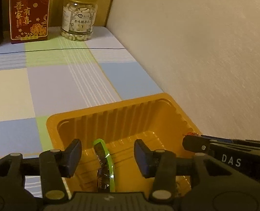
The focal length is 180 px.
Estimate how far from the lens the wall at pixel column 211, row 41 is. around 30.6 cm
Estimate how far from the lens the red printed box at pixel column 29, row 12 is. around 35.9 cm
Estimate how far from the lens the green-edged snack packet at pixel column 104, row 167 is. around 23.2 cm
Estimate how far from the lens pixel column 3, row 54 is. around 35.6 cm
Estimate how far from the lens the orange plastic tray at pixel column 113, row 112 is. around 25.9 cm
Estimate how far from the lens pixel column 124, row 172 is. around 26.2 cm
